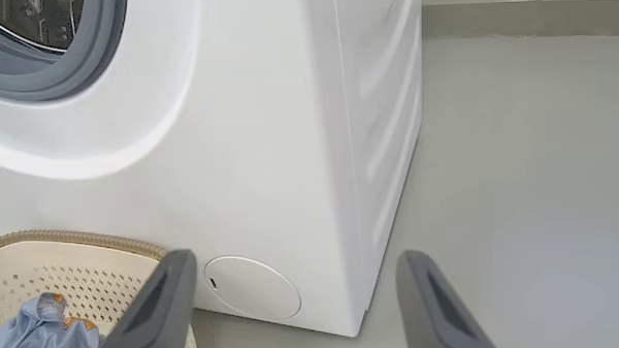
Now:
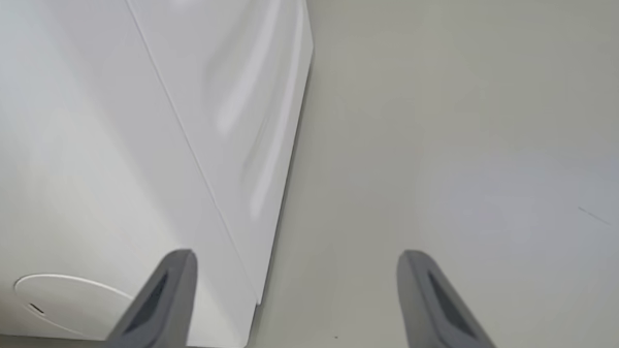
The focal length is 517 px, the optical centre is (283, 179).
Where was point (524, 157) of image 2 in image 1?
[590, 231]
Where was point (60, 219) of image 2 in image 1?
[267, 218]
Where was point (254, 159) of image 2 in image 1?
[379, 201]
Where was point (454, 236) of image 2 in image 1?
[526, 284]
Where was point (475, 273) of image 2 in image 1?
[540, 312]
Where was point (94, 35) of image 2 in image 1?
[331, 114]
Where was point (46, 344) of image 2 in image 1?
[203, 316]
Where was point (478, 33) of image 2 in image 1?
[562, 127]
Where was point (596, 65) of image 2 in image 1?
out of view
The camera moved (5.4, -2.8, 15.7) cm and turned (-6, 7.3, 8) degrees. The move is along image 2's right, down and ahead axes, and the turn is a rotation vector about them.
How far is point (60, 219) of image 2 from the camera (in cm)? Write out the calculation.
Same point in image 1: (267, 218)
Lens distortion: small
Corrected for the turn = (267, 218) rotated by (6, -7.3, -8) degrees = (203, 171)
Disparity in x = 203 − 60 = 143 px
Pixels from centre = 203 − 283 = -80 px
Depth = (focal length × move right − pixels from centre × move ahead) / disparity = (517 × 5.4 − (-80) × 15.7) / 143 = (2791.8 − (-1256)) / 143 = 4047.8 / 143 = 28.3 cm
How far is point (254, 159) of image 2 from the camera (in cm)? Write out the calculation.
Same point in image 1: (379, 201)
Lens distortion: small
Corrected for the turn = (379, 201) rotated by (6, -7.3, -8) degrees = (311, 138)
Disparity in x = 311 − 254 = 57 px
Pixels from centre = 311 − 283 = 28 px
Depth = (focal length × move right − pixels from centre × move ahead) / disparity = (517 × 5.4 − 28 × 15.7) / 57 = (2791.8 − 439.6) / 57 = 2352.2 / 57 = 41.3 cm
